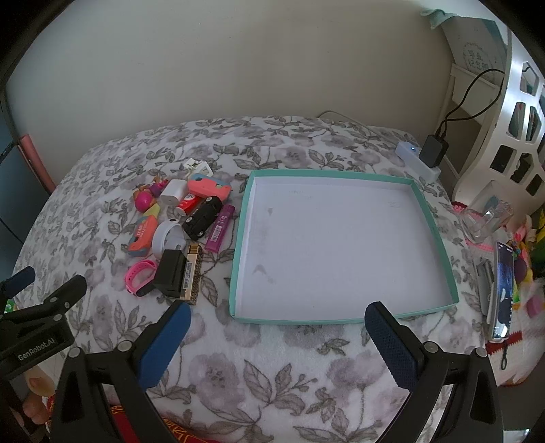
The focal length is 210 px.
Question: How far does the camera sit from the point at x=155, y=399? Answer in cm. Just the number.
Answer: 16.9

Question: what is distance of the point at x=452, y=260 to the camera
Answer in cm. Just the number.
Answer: 25.3

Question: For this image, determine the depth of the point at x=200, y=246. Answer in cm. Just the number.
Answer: 27.5

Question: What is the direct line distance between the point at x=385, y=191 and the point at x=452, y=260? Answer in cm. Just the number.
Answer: 17.5

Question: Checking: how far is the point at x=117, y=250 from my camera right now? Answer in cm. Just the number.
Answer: 29.2

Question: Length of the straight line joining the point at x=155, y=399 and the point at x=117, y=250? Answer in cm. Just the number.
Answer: 25.3

